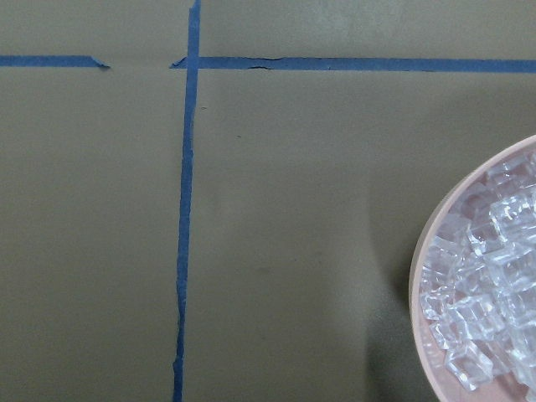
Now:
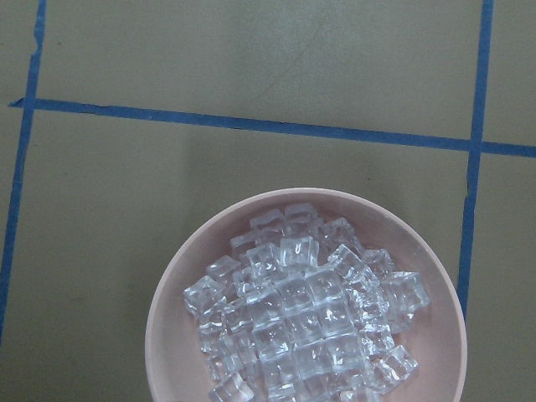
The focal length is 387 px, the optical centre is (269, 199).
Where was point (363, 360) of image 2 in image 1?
out of view
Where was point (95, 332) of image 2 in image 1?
[285, 302]
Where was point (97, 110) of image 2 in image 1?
[268, 64]
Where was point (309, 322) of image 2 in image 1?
out of view
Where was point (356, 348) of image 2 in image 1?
out of view
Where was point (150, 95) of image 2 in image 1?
[326, 41]
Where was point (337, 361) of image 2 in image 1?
out of view
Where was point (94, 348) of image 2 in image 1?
[284, 320]
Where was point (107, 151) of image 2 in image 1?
[283, 108]
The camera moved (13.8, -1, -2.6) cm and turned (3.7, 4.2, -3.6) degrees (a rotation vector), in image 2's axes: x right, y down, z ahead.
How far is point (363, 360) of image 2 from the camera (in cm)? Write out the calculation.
Match in image 1: out of view, so can't triangulate
Estimated depth ≈ 28.1 cm
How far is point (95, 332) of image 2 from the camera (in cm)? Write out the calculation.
Match in image 1: (285, 302)
Lens distortion: small
Without the rotation = (285, 302) rotated by (-3.7, -4.2, 3.6) degrees = (249, 329)
Parallax in x = 249 - 95 = 154 px
Pixels from centre = 249 - 269 = -20 px
Depth = (focal length · move right - pixels from centre · move ahead) / parallax = (387 · 13.8 - (-20) · (-2.6)) / 154 = (5340.6 - 52) / 154 = 5288.6 / 154 = 34.3 cm
